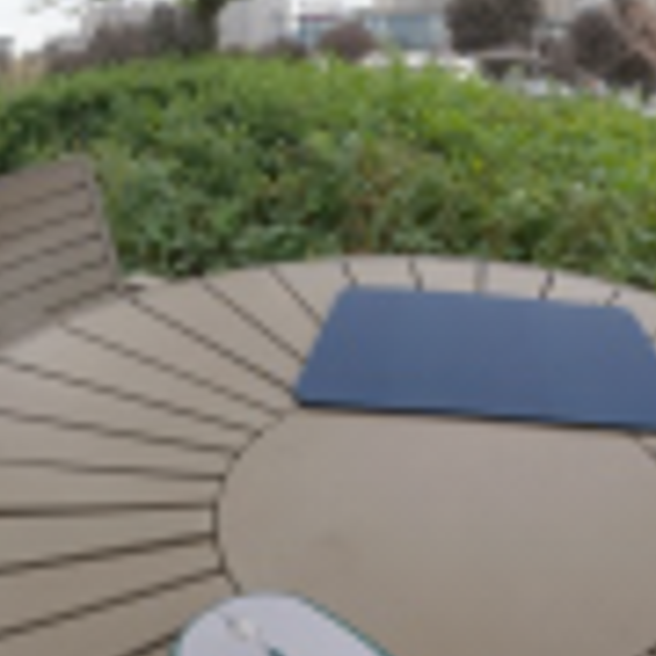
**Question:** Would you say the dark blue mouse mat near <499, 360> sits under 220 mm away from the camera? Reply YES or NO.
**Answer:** NO

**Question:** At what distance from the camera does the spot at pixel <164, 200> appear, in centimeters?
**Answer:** 237.2 cm

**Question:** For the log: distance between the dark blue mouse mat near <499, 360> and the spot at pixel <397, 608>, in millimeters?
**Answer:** 234 mm

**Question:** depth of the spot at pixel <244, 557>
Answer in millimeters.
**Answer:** 259 mm

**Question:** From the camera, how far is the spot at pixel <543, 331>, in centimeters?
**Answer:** 47.4 cm

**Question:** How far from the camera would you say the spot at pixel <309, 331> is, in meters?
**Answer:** 0.485 m

